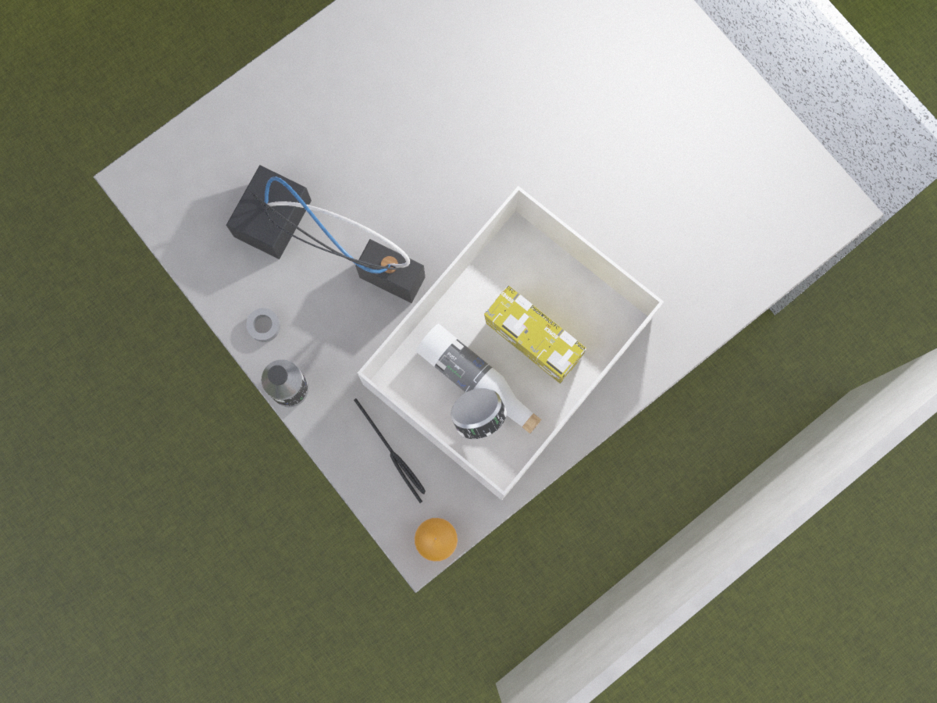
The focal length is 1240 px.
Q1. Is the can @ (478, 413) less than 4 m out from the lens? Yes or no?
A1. yes

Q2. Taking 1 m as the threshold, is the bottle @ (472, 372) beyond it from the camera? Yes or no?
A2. yes

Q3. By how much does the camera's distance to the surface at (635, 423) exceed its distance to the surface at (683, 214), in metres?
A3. Approximately 0.72 m.

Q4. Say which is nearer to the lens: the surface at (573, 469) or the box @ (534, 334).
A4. The nearer one is the box @ (534, 334).

